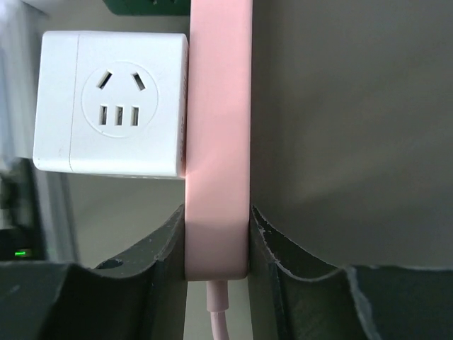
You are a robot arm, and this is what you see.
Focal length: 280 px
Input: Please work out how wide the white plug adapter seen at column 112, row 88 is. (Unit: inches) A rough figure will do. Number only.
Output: 2
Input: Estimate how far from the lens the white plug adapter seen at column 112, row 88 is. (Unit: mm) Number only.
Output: 107
